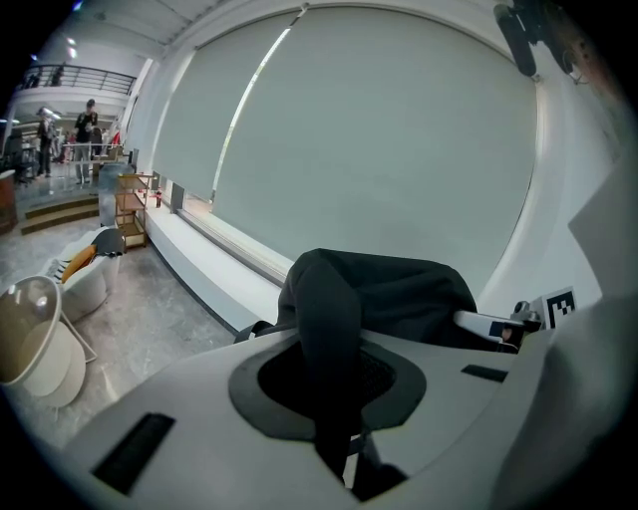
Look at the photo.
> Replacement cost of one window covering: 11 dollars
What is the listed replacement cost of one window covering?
11 dollars
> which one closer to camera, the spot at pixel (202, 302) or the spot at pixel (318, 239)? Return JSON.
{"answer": "spot at pixel (318, 239)"}
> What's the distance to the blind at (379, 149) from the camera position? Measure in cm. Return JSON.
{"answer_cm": 57.5}
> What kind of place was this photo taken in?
It was taken inside a large, bright indoor space with a grey floor, white walls and an upper level with a railing.
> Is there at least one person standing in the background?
Yes, there is.
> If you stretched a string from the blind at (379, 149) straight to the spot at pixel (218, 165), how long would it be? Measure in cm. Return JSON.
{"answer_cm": 102.9}
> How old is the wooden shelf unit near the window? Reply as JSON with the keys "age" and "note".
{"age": null, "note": "The photo can't show how old the shelf unit is."}
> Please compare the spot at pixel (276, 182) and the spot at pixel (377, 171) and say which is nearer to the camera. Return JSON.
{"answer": "spot at pixel (377, 171)"}
